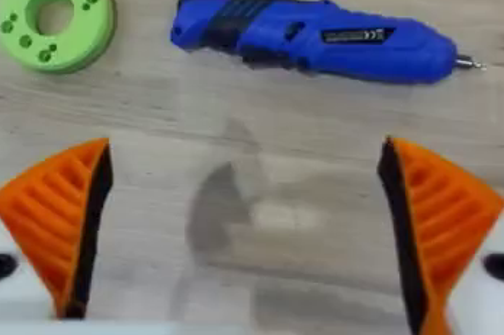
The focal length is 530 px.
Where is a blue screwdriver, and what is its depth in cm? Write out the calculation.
Position in the image: (286, 32)
Edge pixels: (174, 19), (461, 54)
Size in the image = √((461 − 174)² + (54 − 19)²) = 289 px
True size ≈ 20.1 cm
Depth = focal length × true size ÷ size in the image = 530 × 20.1 ÷ 289 = 36.9 cm
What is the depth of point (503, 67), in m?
0.405
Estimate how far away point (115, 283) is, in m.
0.395
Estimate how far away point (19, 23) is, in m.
0.404
